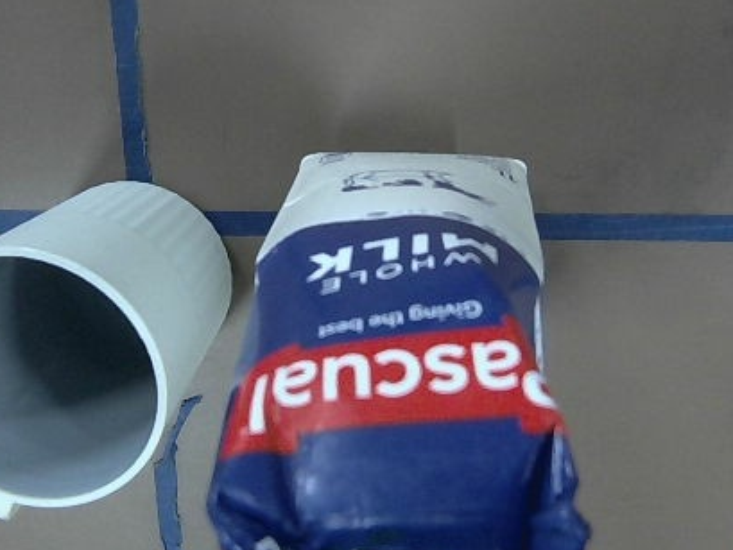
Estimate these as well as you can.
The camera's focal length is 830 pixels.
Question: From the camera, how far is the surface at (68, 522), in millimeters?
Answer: 368 mm

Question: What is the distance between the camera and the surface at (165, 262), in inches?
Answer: 10.1 in

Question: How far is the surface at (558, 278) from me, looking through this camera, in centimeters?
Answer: 31.0 cm

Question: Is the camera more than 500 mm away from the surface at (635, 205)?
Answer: No

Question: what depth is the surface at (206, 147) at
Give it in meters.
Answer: 0.305 m

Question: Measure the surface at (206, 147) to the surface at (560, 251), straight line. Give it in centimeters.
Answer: 13.6 cm

